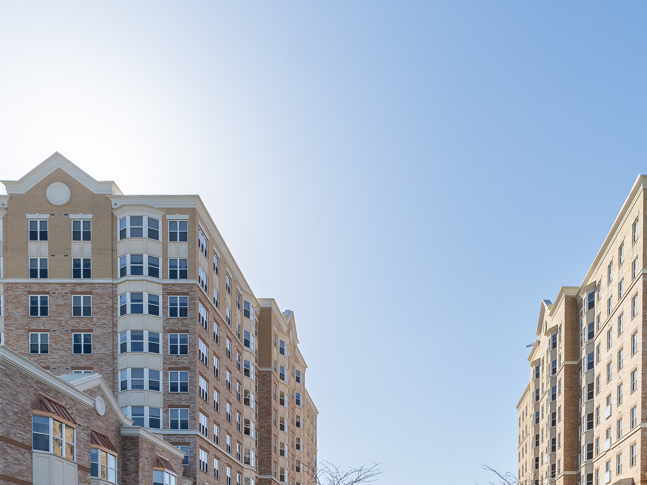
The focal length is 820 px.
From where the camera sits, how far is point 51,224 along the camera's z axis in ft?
212

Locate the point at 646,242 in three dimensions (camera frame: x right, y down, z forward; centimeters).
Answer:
(2255, -4, 5472)

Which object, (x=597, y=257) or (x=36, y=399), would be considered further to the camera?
(x=597, y=257)

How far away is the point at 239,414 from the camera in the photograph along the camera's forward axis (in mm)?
77747

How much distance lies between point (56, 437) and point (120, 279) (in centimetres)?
2335

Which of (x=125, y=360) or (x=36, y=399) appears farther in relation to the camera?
(x=125, y=360)

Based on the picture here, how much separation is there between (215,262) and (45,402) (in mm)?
31877

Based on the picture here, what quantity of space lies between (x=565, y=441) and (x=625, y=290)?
21124 mm

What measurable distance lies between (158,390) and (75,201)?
15684 mm

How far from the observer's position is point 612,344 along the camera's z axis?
62625mm

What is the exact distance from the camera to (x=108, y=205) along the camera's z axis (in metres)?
64.7

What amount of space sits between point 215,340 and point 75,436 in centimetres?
2653

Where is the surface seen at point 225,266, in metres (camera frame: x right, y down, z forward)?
(-8.53, 2.29, 74.61)

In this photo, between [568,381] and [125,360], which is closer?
[125,360]

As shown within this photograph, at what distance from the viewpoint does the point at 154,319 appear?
63.1 m

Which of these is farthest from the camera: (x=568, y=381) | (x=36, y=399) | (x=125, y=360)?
(x=568, y=381)

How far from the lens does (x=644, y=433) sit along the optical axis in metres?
52.3

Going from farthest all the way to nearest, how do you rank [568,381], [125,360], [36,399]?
[568,381] > [125,360] > [36,399]

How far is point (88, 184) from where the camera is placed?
65.0 m

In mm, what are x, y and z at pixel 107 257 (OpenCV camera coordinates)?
(-16035, 1249, 63861)

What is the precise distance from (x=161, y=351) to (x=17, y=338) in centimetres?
1036

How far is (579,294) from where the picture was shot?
76318 mm

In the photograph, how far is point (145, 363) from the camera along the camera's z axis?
205 feet
